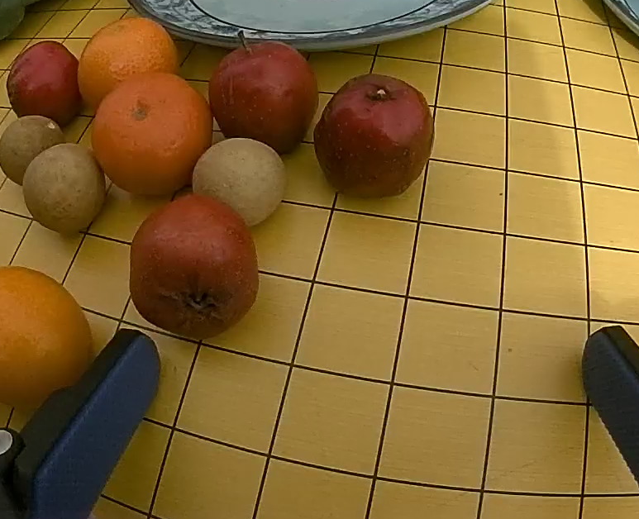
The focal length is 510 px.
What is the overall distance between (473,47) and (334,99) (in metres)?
0.08

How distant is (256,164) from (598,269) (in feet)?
0.31

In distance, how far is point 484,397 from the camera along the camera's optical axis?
0.11m

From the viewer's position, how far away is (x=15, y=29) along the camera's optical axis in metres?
0.21

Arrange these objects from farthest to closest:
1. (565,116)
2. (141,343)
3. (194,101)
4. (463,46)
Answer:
(463,46)
(565,116)
(194,101)
(141,343)

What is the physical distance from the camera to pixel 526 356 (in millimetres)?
113

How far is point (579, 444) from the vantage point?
0.331 ft

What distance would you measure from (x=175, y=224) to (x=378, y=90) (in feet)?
0.18

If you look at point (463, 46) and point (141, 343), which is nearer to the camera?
point (141, 343)

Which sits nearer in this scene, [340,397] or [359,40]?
[340,397]

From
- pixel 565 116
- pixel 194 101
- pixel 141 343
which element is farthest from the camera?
pixel 565 116

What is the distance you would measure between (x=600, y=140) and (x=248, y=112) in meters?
0.11

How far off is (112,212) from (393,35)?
4.00 inches

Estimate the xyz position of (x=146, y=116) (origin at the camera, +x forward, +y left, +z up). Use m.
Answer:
(0.123, 0.046, 0.036)

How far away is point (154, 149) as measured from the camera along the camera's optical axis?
123 millimetres

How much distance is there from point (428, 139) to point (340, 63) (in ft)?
0.21

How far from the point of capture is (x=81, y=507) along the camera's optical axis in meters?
0.07

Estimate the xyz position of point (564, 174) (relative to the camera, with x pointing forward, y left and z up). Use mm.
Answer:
(137, -73, 24)

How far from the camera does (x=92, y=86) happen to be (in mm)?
145

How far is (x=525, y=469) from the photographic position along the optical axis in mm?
100

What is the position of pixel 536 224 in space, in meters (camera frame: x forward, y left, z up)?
(0.130, -0.059, 0.009)

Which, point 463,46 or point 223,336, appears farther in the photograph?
point 463,46

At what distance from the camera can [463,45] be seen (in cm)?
16.8
